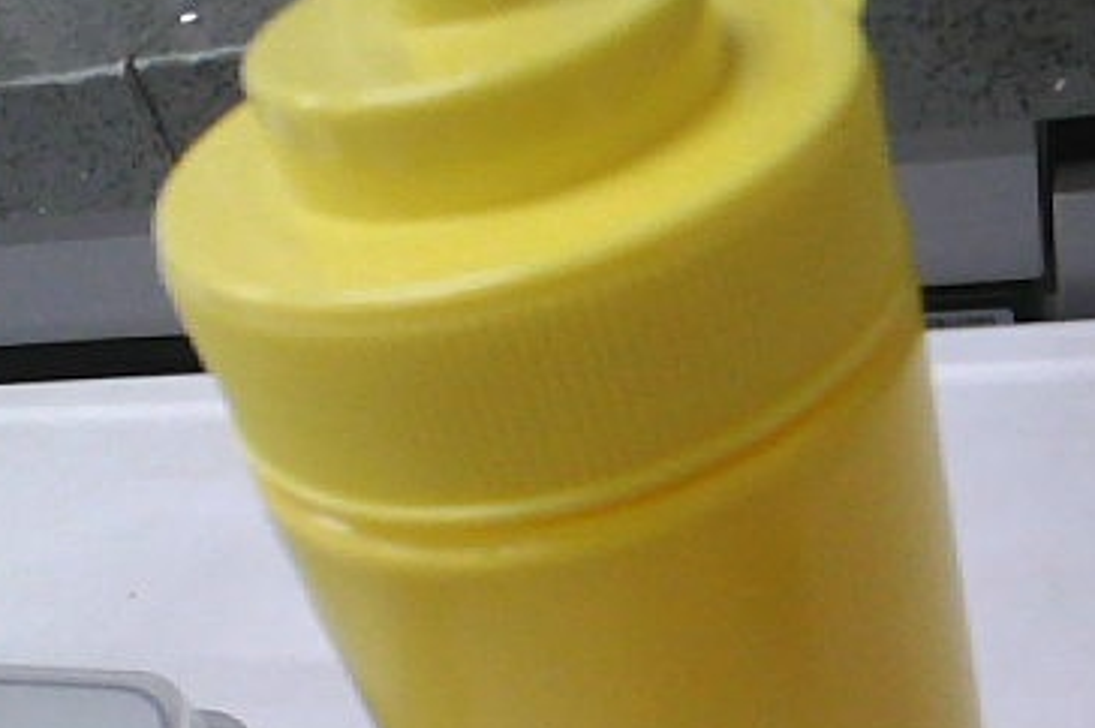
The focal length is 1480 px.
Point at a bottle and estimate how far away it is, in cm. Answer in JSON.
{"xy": [536, 260], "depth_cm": 10.1}
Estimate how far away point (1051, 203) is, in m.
0.371
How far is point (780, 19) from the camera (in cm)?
12.2
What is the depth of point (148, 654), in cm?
34.7
